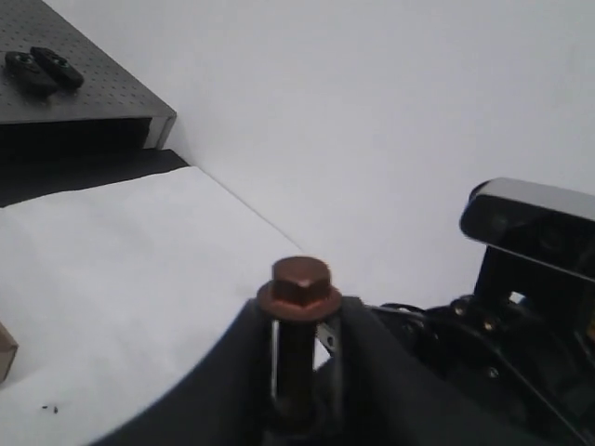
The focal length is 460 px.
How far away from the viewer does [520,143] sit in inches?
23.74

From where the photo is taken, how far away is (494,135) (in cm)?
61.5

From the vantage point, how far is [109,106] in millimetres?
755

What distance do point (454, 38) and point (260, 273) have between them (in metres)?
0.43

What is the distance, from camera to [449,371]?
0.603ft

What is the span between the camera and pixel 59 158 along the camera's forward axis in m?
0.69

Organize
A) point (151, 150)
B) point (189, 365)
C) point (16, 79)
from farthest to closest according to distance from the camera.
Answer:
point (151, 150) → point (16, 79) → point (189, 365)

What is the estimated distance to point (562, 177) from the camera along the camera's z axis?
1.949 ft

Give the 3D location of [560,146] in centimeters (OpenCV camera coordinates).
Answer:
(32.9, -7.2, 58.3)

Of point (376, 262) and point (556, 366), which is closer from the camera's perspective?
point (556, 366)

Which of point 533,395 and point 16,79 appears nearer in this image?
point 533,395

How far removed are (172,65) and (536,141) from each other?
24.11 inches

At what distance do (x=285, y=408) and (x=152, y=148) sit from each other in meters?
0.82

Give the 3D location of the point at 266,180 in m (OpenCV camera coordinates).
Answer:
(-0.056, -0.040, 0.809)

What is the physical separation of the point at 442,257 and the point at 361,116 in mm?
246

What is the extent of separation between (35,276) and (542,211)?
1.653 ft

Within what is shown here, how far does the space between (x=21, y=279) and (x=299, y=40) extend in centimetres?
49.7

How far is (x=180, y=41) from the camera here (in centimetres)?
81.7

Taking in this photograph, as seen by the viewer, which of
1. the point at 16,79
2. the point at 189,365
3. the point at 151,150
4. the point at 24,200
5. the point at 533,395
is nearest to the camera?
the point at 533,395

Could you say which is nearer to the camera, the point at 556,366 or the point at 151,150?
the point at 556,366

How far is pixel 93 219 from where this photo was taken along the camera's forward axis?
0.62m

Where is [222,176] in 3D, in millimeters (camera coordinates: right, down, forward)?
(-140, -50, 850)

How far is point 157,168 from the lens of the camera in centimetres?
80.0
